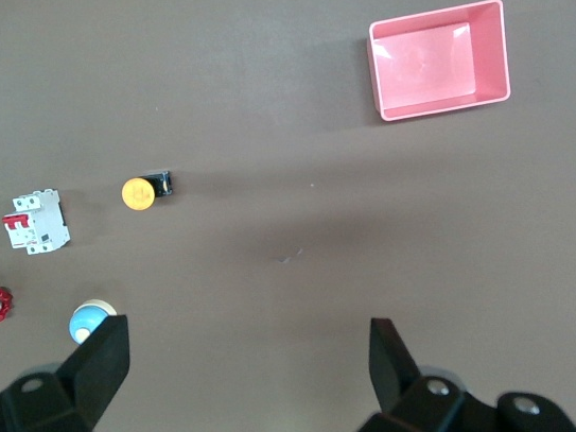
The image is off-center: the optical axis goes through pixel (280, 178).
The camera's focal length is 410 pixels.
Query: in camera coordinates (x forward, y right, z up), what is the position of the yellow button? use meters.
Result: [0.486, -0.170, -0.014]
